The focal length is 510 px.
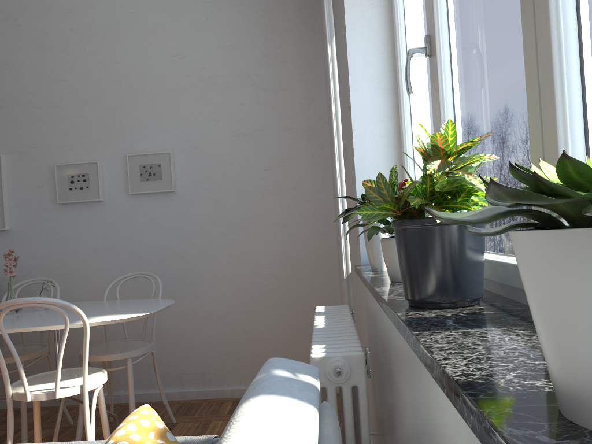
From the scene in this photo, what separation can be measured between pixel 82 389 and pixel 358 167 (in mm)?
1556

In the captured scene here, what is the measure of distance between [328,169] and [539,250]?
310 centimetres

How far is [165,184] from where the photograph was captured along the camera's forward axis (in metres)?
3.51

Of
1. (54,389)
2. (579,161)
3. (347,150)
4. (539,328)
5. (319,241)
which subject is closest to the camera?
(579,161)

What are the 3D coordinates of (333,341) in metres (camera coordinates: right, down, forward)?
(0.11, 0.33, 1.50)

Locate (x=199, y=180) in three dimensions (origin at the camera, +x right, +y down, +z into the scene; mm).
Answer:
(-669, -351, 3539)

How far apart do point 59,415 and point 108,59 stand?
7.73 ft

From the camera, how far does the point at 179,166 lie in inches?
140

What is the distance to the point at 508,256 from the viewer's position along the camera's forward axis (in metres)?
1.18

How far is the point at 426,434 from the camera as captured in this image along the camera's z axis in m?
0.93

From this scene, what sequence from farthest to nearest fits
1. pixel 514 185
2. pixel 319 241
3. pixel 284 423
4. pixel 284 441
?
1. pixel 319 241
2. pixel 514 185
3. pixel 284 423
4. pixel 284 441

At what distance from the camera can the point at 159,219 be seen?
3556 millimetres

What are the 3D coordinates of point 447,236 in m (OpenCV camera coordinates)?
(0.30, 0.01, 1.00)

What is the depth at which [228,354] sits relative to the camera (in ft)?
11.6

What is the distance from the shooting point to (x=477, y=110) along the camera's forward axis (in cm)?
133

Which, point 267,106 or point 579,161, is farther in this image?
point 267,106

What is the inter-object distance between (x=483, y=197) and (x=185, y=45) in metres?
2.91

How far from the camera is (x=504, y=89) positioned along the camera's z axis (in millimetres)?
1133

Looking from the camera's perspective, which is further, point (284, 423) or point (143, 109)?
point (143, 109)

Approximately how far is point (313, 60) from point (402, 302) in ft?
8.86

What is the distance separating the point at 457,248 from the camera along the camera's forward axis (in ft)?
3.29

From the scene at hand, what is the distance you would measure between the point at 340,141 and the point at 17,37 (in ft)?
8.88

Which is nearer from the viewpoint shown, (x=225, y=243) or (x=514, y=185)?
(x=514, y=185)
